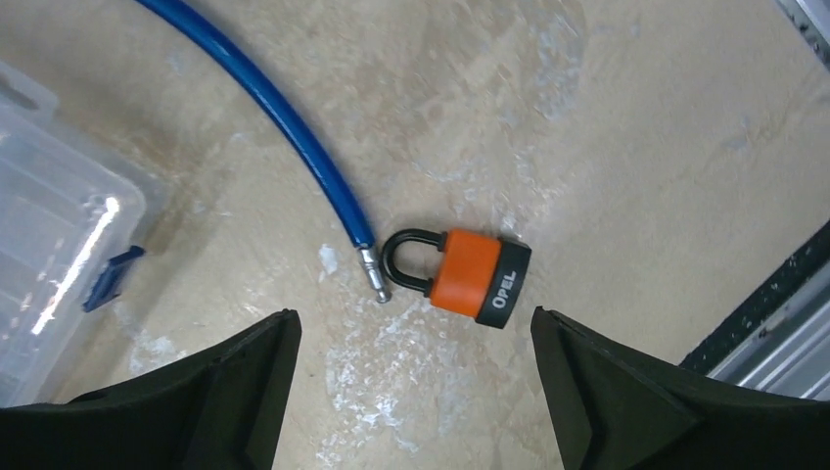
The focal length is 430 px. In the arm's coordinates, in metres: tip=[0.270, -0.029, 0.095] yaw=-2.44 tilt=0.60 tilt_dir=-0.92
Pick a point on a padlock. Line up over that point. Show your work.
Padlock: at (474, 288)
Spot straight below the gripper: (413, 257)
Error right in the picture ≈ 0.030 m
Error up in the picture ≈ -0.011 m
Picture right, in the arm's axes = (cos(yaw), sin(yaw)) = (cos(-2.44), sin(-2.44)) = (-0.764, -0.645)
Picture up, in the arm's axes = (-sin(yaw), cos(yaw)) = (0.645, -0.764)
Move = error right · picture right + error up · picture up = 0.030 · (-0.764, -0.645) + (-0.011) · (0.645, -0.764) = (-0.030, -0.011) m
New position = tip + move = (0.270, -0.029) + (-0.030, -0.011) = (0.240, -0.040) m
Distance to move = √((-0.030)² + (-0.011)²) = 0.032 m
Lined up before the move (within 0.02 m)? 0.032 ≥ 0.02, so no
